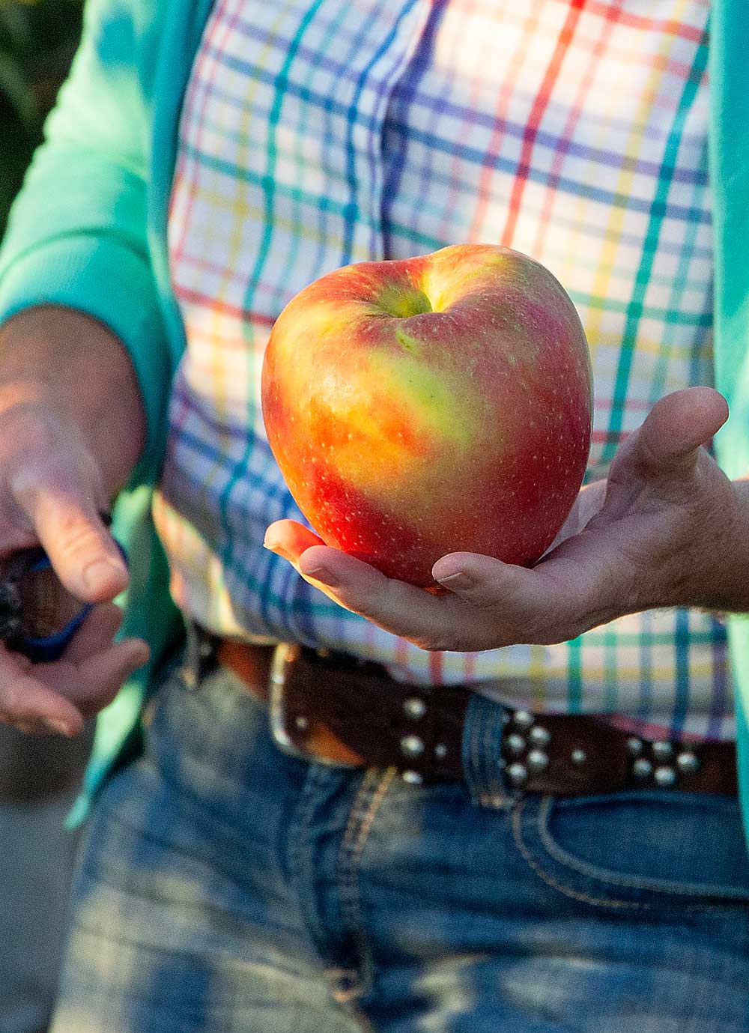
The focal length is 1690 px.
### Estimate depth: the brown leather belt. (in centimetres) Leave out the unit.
75.1

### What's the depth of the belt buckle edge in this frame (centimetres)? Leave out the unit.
78.3

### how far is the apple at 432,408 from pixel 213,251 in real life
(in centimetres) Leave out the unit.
24.0

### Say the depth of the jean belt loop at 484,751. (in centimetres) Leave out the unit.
74.2

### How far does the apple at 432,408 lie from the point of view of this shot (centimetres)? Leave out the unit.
59.2

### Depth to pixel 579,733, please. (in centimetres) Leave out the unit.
74.1

